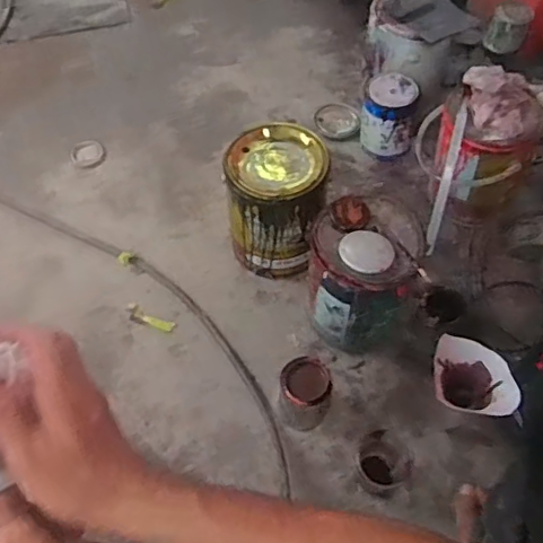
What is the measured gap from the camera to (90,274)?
1.10m

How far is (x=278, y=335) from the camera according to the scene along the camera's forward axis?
1038 millimetres

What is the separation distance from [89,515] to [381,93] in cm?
92.9

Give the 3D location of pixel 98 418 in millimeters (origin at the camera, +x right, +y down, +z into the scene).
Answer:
(-122, 104, 457)

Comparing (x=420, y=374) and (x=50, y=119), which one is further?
(x=50, y=119)

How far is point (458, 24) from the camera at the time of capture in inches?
45.89

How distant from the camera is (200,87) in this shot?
1.31 metres

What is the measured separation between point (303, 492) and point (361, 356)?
23.6 cm

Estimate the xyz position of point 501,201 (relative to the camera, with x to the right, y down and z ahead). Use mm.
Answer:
(412, -125, 1109)

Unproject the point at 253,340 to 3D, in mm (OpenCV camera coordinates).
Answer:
(-29, 112, 1036)

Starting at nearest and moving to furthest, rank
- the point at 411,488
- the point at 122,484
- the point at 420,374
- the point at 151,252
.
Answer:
the point at 122,484 < the point at 411,488 < the point at 420,374 < the point at 151,252

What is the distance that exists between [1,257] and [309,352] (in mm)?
553

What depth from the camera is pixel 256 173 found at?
94.6 cm

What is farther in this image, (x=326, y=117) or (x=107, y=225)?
(x=326, y=117)

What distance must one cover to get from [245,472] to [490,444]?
365mm

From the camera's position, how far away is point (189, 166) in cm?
125.2

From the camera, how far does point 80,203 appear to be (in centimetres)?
118.7

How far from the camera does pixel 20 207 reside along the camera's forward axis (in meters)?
1.17

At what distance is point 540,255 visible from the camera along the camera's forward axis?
1094 mm

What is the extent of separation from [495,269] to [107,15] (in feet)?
3.52

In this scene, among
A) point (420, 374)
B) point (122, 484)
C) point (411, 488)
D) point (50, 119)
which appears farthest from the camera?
point (50, 119)

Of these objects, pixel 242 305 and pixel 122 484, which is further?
pixel 242 305

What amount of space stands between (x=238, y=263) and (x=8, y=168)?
1.607ft
